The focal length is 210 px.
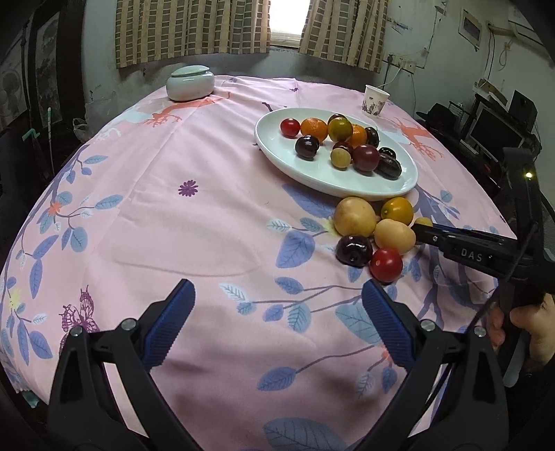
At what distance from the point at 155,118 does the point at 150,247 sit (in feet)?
1.173

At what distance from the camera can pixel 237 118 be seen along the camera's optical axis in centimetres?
37.5

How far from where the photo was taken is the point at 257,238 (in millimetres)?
197

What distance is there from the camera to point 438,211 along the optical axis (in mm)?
259

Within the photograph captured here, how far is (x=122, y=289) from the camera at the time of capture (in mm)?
139

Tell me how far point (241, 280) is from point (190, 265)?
4.6cm

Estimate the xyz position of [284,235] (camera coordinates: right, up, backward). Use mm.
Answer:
(7, -14, -202)

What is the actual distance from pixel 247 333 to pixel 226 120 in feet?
1.189

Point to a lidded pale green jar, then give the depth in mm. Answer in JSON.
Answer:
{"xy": [190, 83], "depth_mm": 430}

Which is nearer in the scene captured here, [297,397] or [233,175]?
[297,397]

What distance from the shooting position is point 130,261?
0.524ft

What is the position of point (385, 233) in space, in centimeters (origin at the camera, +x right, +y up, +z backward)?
(10.1, -1.3, -18.3)

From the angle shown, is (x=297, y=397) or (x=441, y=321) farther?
(x=441, y=321)

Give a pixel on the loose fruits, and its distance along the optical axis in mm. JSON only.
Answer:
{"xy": [396, 236], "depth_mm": 177}

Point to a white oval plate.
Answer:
(312, 177)

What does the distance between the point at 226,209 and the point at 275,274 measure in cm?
8.8

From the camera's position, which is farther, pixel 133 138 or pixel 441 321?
pixel 133 138

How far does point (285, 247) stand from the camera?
193 mm

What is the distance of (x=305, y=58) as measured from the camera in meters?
0.943

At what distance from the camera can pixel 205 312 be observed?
0.469ft
